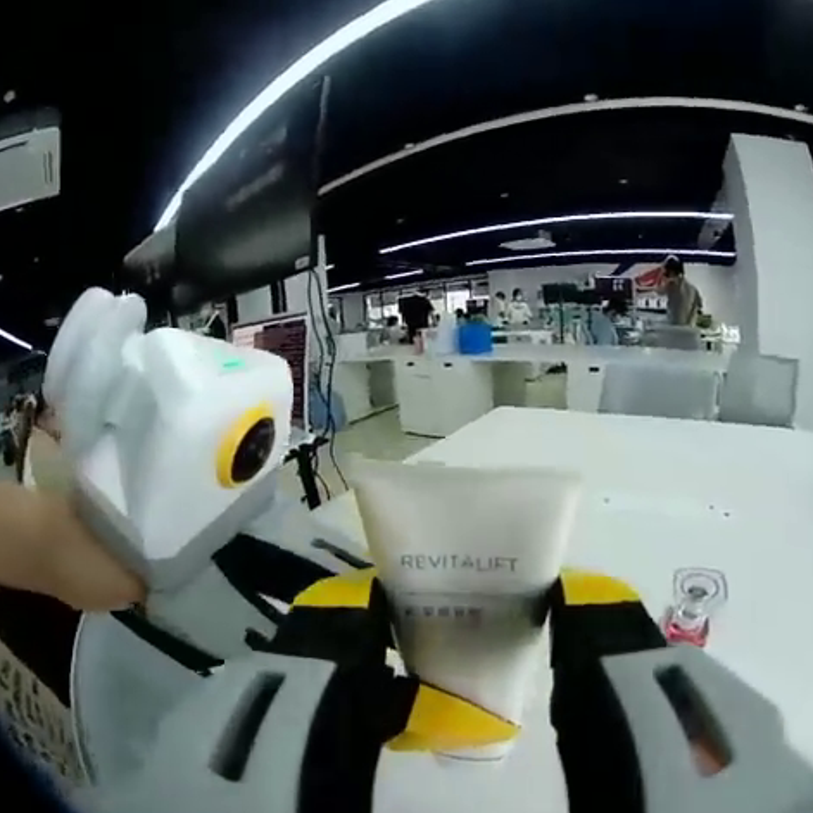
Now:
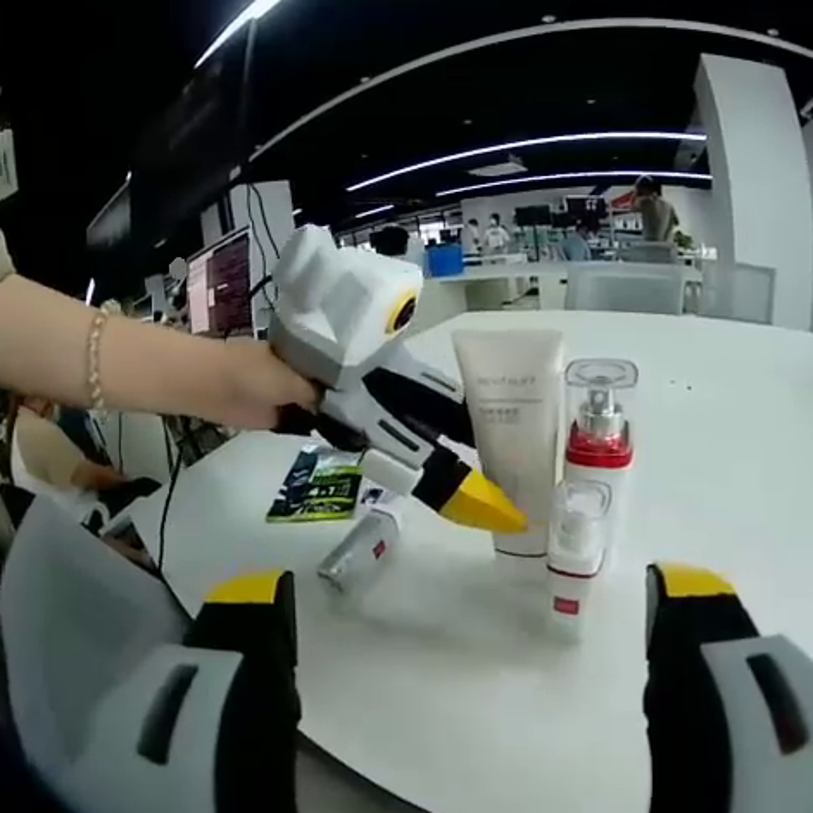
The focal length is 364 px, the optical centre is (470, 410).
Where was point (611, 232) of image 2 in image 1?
[634, 310]
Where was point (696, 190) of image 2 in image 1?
[718, 267]
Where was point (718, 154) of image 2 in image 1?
[745, 233]
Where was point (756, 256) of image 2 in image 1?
[778, 339]
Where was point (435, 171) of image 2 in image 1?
[467, 241]
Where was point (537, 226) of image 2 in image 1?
[563, 304]
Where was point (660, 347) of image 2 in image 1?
[696, 463]
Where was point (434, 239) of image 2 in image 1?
[460, 308]
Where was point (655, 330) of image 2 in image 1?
[690, 440]
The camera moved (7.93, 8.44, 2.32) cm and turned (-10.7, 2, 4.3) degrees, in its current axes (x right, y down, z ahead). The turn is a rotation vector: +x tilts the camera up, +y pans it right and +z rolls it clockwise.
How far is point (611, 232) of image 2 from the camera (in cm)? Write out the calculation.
In image 1: (634, 310)
Lens distortion: too large to triangulate
Depth ≈ 427.9 cm
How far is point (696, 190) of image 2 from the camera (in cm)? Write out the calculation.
In image 1: (718, 267)
Lens distortion: too large to triangulate
Depth ≈ 412.5 cm
